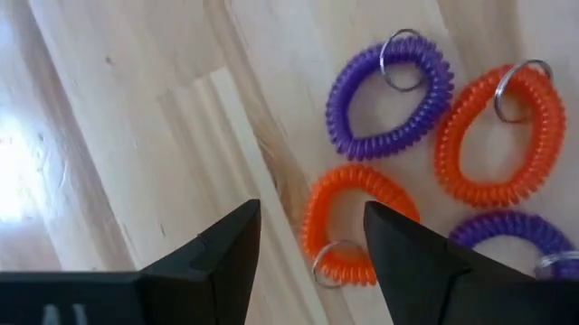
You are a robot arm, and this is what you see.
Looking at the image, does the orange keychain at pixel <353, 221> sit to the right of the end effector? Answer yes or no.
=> Yes
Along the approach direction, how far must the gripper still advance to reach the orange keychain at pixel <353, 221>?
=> Roughly 2.1 centimeters ahead of the tips.
